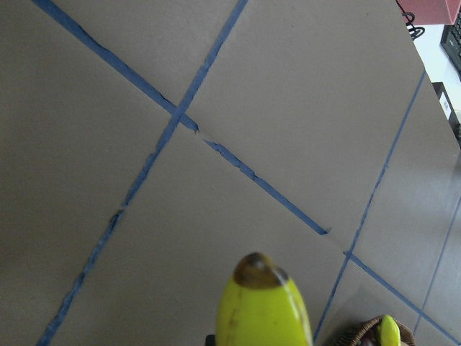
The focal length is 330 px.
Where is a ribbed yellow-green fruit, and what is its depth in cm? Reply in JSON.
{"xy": [261, 311], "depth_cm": 11.7}
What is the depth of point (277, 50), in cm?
39.0
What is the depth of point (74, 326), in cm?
28.9
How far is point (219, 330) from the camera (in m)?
0.12
